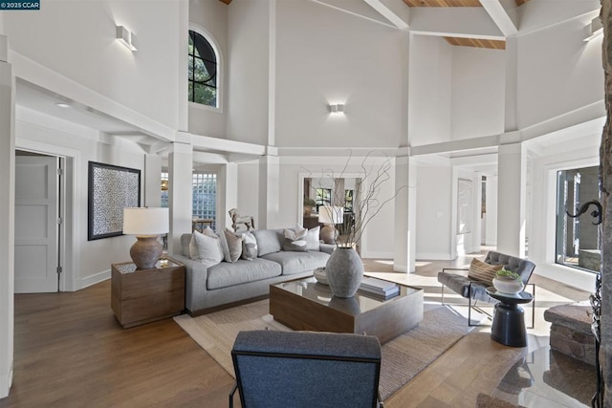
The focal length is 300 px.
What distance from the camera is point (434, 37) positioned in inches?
259

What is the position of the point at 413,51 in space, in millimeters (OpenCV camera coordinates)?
(2109, -2999, 5926)

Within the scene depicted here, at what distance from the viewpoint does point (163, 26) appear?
4.46 metres

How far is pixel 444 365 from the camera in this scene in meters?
2.59

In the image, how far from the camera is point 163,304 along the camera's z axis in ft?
11.2

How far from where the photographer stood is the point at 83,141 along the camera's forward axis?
452 cm

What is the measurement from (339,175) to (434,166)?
223cm

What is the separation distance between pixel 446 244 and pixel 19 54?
7580mm

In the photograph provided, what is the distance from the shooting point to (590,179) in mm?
5012

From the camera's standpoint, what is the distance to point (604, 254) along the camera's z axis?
1.02m

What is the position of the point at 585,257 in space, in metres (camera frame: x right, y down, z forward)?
(4.69, 0.90, 5.07)

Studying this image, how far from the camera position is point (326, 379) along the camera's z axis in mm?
1261

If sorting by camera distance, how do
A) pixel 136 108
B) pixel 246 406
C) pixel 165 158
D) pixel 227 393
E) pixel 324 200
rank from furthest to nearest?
pixel 324 200 → pixel 165 158 → pixel 136 108 → pixel 227 393 → pixel 246 406

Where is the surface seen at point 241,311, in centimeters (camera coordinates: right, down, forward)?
(-80, 132, 373)

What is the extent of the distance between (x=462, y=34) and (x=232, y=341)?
19.0 ft

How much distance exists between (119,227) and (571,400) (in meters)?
6.05

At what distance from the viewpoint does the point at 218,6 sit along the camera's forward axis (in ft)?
23.5

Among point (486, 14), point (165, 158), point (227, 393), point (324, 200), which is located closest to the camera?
point (227, 393)

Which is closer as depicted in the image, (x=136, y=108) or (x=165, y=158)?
(x=136, y=108)

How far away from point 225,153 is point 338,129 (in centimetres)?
257

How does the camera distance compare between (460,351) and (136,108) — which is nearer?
(460,351)

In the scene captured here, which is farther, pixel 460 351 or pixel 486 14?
pixel 486 14

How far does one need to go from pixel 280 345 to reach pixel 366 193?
6.00 meters
